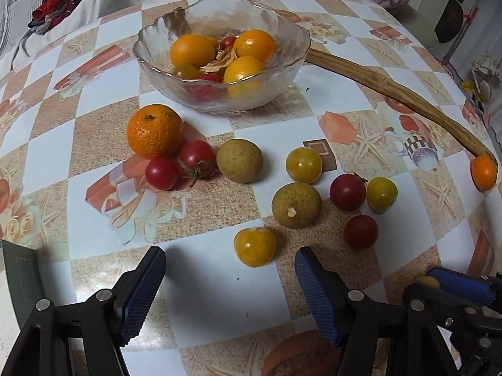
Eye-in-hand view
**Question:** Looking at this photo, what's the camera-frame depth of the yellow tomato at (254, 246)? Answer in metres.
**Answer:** ~0.108 metres

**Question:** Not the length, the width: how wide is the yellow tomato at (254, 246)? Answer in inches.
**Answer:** ~0.9 inches

